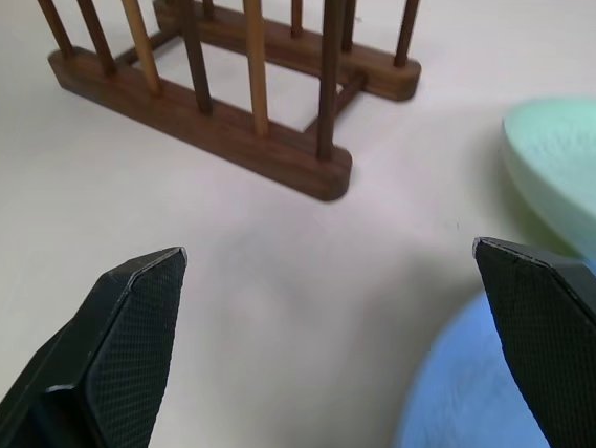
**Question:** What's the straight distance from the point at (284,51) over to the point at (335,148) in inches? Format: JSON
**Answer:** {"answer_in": 4.6}

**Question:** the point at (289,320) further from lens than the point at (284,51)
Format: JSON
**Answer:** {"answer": false}

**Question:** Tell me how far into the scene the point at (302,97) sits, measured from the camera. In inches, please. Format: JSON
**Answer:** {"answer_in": 11.0}

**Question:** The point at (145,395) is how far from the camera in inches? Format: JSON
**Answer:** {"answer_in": 2.9}

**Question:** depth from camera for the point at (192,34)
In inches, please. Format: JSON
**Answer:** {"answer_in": 8.3}

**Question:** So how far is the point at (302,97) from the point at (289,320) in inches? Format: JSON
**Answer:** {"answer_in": 6.5}

